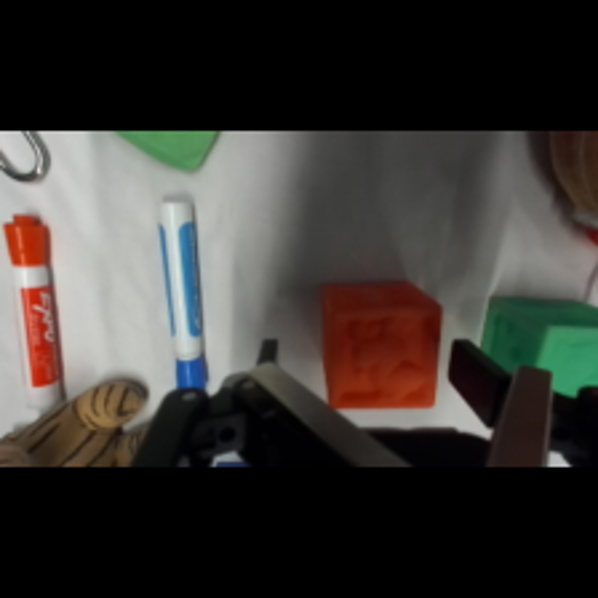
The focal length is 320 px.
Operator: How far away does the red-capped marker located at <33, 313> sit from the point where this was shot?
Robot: about 7.8 inches
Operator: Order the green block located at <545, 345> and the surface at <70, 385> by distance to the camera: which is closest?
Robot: the green block located at <545, 345>
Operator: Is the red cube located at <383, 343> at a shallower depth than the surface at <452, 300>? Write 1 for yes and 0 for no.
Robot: 1
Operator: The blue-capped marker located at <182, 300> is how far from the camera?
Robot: about 7.5 inches
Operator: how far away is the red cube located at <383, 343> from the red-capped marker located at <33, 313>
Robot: about 8.2 inches
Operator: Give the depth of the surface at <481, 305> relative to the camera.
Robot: about 8.1 inches
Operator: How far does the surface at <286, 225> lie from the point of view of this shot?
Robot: about 7.6 inches
